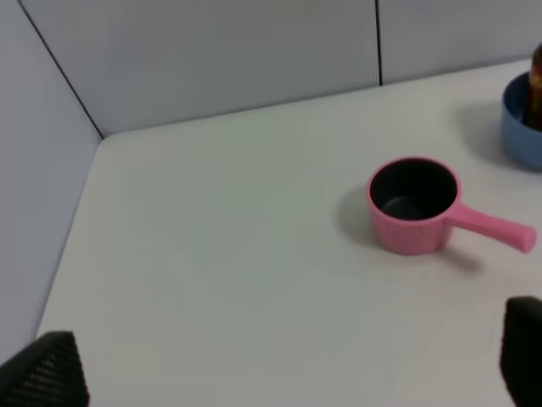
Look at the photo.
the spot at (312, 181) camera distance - 60.8 centimetres
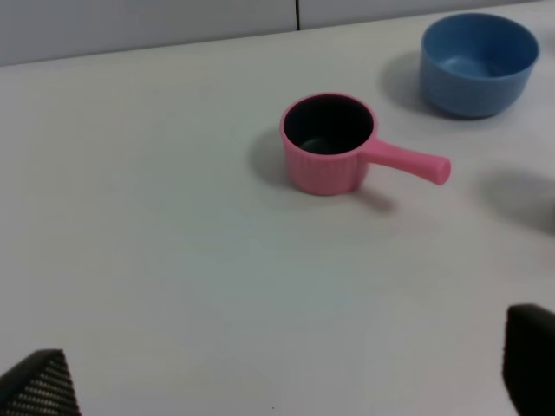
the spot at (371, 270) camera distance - 43.7 centimetres
